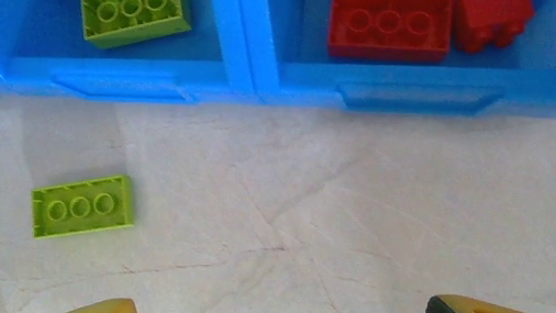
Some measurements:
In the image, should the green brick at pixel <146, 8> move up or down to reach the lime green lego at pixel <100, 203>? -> Down
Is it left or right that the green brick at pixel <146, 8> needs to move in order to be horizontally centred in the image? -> Right
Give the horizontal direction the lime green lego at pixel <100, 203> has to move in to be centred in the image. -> Right
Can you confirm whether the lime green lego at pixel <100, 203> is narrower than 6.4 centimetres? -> Yes
